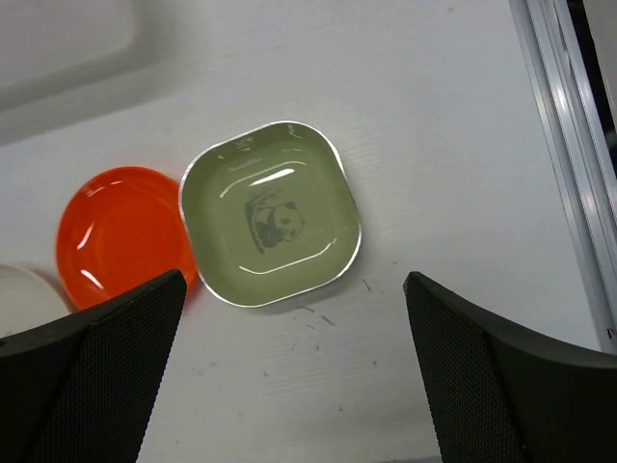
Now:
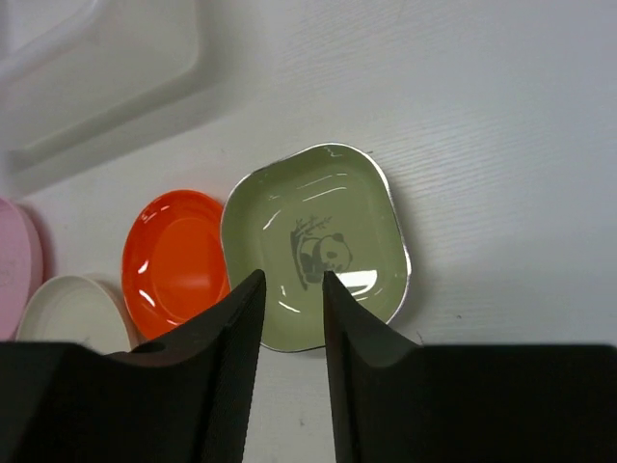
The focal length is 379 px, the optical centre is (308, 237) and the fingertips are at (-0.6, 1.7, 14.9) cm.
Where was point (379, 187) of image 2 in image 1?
[330, 160]
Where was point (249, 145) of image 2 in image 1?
[198, 122]
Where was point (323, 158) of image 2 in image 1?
[278, 135]
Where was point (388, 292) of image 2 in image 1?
[339, 250]
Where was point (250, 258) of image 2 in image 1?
[208, 227]
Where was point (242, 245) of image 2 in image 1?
[201, 214]
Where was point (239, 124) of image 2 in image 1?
[186, 103]
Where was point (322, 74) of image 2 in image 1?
[268, 61]
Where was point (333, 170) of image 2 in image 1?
[287, 145]
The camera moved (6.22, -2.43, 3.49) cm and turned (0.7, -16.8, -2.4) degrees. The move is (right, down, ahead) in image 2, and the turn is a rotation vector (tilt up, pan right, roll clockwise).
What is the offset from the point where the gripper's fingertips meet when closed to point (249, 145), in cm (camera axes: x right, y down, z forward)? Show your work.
In image 1: (198, 122)
Lens distortion: small
With the camera's turn undone = (198, 122) rotated by (-0.7, 16.8, 2.4) degrees = (317, 129)
Parallax in x = 317 - 249 = 68 px
Pixels from centre = 317 - 308 = 9 px
Depth = (focal length * move right - pixels from centre * move ahead) / parallax = (379 * 6.22 - 9 * 3.49) / 68 = (2357.38 - 31.41) / 68 = 2325.97 / 68 = 34.2 cm
Right of the camera = (x - centre x) * depth / focal length = (249 - 308) * 34.2 / 379 = -5.3 cm
Down from the camera = (y - centre y) * depth / focal length = (145 - 237) * 34.2 / 379 = -8.3 cm
Offset = (right, down, depth) - fingertips = (-5.3, -8.3, 34.2) - (-0.6, 1.7, 14.9) = (-4.7, -10.0, 19.3) cm
Would closing now pinch that exact spot? no
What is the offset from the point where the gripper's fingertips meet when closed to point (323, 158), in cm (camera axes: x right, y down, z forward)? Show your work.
In image 1: (278, 135)
Lens distortion: small
With the camera's turn undone = (278, 135) rotated by (-0.7, 16.8, 2.4) degrees = (395, 139)
Parallax in x = 395 - 323 = 72 px
Pixels from centre = 395 - 308 = 87 px
Depth = (focal length * move right - pixels from centre * move ahead) / parallax = (379 * 6.22 - 87 * 3.49) / 72 = (2357.38 - 303.63) / 72 = 2053.75 / 72 = 28.5 cm
Right of the camera = (x - centre x) * depth / focal length = (323 - 308) * 28.5 / 379 = 1.1 cm
Down from the camera = (y - centre y) * depth / focal length = (158 - 237) * 28.5 / 379 = -5.9 cm
Offset = (right, down, depth) - fingertips = (1.1, -5.9, 28.5) - (-0.6, 1.7, 14.9) = (1.7, -7.6, 13.6) cm
Would closing now pinch that exact spot? no
